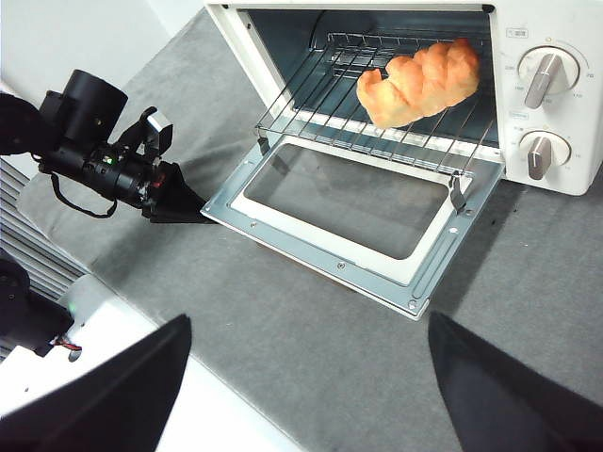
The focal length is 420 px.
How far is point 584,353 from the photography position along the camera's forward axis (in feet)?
1.021

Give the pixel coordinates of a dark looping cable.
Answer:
(74,206)

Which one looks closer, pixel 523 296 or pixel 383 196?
pixel 523 296

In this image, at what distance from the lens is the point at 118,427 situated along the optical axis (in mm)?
85

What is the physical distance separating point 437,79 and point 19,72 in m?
1.414

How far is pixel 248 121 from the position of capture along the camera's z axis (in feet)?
2.089

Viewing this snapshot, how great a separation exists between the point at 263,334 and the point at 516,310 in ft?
0.756

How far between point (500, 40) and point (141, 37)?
1533 mm

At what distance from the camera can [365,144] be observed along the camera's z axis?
0.475 metres

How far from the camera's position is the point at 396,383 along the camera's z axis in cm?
35.0

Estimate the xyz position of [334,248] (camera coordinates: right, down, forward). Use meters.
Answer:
(0.024, 0.023, 0.409)

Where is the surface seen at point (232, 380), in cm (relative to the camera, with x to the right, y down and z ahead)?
(-7.3, 14.9, 40.6)

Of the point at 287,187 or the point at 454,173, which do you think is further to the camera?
the point at 287,187

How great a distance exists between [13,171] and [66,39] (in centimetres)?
46.0

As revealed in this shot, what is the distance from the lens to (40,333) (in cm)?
49.7

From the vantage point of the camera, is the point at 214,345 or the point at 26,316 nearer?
the point at 214,345

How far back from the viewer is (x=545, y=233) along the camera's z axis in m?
0.373

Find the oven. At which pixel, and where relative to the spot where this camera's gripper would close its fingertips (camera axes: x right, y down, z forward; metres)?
(565, 131), offset (0.183, -0.097, 0.183)

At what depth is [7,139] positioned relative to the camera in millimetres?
395
